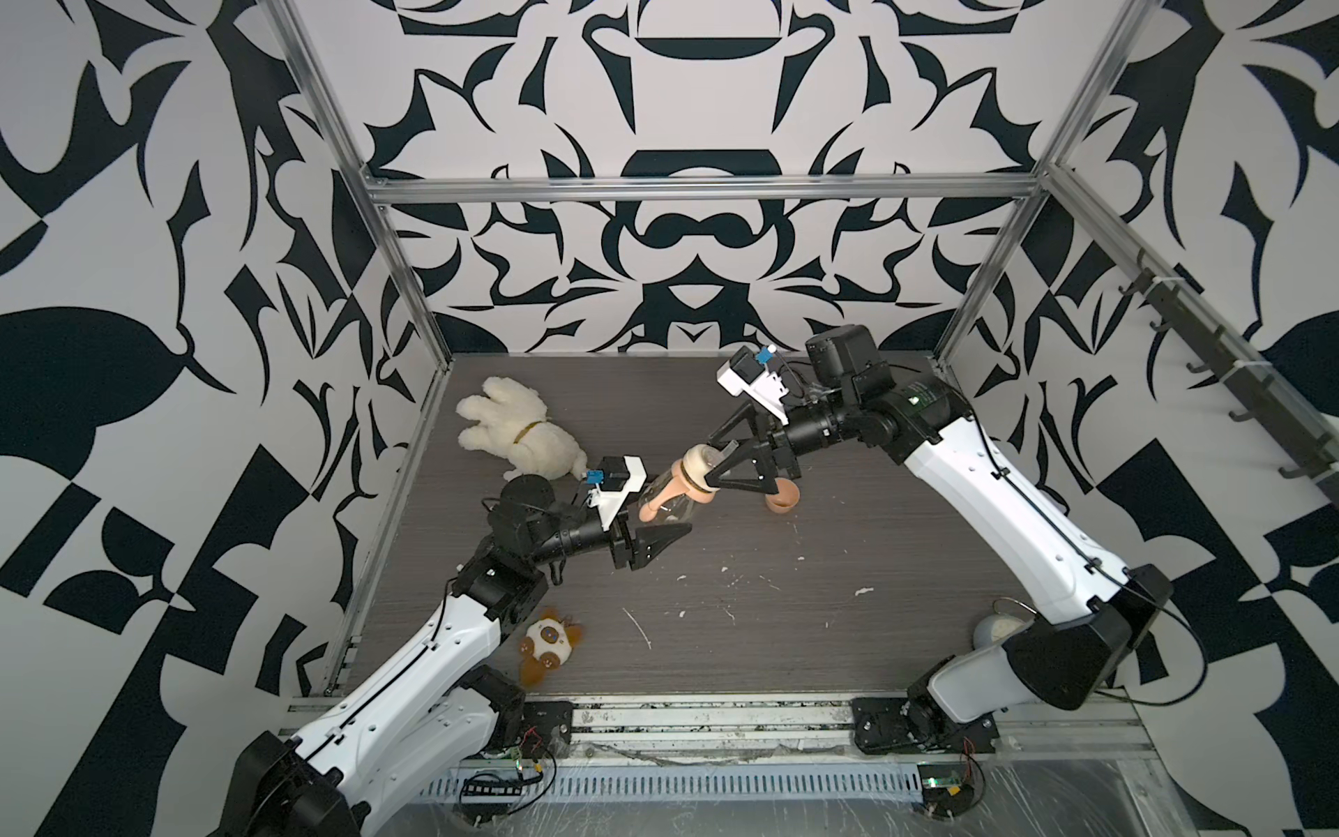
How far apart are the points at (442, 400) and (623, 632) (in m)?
0.651
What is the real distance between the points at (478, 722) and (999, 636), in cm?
74.8
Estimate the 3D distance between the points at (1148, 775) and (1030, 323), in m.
0.715
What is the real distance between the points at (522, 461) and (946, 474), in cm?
70.0
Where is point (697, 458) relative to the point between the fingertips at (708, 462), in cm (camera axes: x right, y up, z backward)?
-1.3, 0.6, 0.9
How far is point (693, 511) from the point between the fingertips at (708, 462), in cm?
6.8
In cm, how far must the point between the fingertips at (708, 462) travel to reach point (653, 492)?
10.7
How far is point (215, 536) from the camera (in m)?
0.645
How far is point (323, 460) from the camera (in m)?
0.865
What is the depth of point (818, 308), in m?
1.185
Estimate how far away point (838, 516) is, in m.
0.981
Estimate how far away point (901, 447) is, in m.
0.509
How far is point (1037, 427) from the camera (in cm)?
96.5
